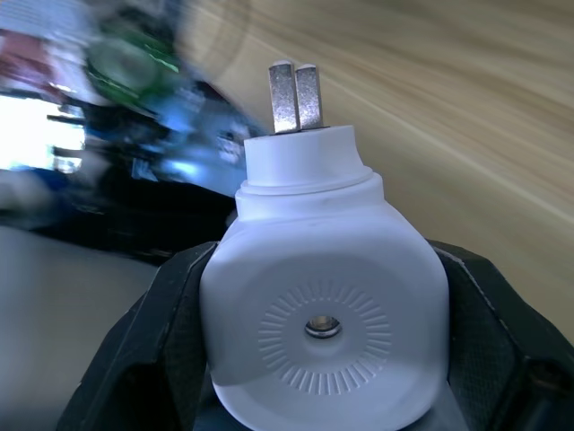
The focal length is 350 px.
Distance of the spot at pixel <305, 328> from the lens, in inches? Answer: 3.2 inches, roughly.
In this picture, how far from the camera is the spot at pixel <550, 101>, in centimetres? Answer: I'd say 25.5 centimetres.
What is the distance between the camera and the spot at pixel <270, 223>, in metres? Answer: It's roughly 0.076 metres from the lens.
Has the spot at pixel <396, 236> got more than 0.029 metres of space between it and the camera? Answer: yes
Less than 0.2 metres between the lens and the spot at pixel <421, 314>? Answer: yes
